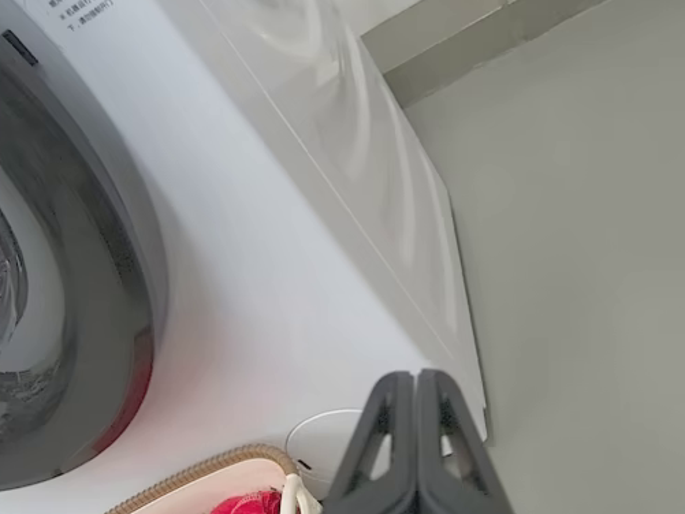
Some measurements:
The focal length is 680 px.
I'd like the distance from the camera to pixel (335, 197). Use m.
0.483 m
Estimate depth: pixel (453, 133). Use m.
1.092 m
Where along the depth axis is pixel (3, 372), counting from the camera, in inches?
19.8 in
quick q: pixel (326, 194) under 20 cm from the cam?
nope
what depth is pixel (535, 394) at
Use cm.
61.7 cm
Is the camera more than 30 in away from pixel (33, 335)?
nope
